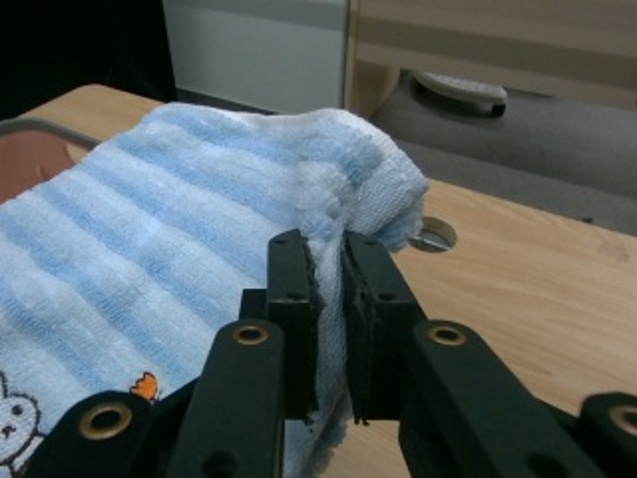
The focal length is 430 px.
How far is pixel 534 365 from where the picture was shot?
306mm

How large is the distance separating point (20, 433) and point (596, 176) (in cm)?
173.0

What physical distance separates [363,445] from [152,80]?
1503 mm

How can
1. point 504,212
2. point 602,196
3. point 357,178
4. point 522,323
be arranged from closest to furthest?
point 357,178 → point 522,323 → point 504,212 → point 602,196

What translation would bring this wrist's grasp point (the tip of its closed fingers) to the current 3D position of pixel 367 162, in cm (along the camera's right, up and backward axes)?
(1.4, 2.9, -1.4)

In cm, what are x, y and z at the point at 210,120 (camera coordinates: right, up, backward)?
(-4.6, 5.0, -18.0)

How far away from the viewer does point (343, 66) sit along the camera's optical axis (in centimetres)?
141.7

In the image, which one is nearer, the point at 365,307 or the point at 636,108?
the point at 365,307

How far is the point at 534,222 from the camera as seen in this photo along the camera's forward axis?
417 millimetres

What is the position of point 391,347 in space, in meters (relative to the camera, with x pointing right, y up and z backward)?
(0.013, -0.019, -0.078)

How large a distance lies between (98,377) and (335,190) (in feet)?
0.26

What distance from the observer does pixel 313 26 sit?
135.5 centimetres

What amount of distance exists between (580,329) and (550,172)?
1.35 metres

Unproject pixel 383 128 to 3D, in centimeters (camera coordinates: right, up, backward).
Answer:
(24.7, 42.7, -169.7)

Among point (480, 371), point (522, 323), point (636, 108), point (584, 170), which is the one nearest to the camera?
point (480, 371)

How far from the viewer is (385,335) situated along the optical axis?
0.256 ft

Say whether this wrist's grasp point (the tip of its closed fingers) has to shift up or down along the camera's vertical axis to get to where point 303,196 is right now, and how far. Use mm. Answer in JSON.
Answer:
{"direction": "up", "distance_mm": 19}

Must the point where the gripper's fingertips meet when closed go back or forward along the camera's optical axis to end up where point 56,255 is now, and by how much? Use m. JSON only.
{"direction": "forward", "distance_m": 0.024}

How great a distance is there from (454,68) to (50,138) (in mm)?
1198

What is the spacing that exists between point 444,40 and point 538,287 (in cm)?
110.1

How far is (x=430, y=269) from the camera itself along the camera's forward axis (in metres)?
0.37

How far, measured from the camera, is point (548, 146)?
1.63 meters

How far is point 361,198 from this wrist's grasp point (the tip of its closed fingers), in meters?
0.03

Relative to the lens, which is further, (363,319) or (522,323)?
(522,323)

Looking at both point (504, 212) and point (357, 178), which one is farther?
point (504, 212)

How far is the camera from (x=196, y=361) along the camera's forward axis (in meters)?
0.11

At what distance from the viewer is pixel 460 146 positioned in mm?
1609
